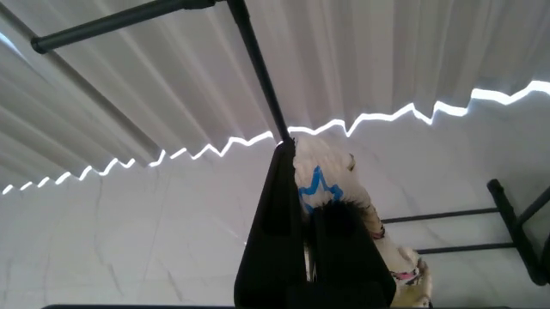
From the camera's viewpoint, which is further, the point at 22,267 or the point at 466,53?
the point at 22,267

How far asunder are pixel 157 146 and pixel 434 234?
5.182 feet

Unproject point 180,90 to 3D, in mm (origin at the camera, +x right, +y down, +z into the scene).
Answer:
(-446, -325, 1380)

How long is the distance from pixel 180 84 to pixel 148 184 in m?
0.709

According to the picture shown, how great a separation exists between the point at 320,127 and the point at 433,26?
71.2 cm

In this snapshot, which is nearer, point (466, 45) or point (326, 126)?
point (466, 45)

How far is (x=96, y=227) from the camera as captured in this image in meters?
1.642

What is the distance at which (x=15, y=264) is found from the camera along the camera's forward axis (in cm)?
164.0

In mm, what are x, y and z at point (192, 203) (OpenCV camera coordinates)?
(-438, 263, 1550)

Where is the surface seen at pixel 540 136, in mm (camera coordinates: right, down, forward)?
(1201, -91, 1231)

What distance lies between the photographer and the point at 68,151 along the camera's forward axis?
172.8 centimetres

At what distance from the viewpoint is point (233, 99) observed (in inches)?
57.32

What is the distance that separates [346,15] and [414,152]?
2.395 ft

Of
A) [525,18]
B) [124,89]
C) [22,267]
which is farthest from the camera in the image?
[22,267]

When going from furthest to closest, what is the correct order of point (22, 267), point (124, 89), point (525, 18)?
point (22, 267), point (124, 89), point (525, 18)

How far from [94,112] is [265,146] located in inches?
36.28

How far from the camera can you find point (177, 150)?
1771mm

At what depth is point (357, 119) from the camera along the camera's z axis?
1.540 metres

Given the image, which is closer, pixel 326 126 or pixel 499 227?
pixel 499 227

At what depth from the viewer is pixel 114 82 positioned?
131.6 cm

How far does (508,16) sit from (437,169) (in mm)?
658

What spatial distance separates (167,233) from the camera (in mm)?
1487

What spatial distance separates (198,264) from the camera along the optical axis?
1342 mm
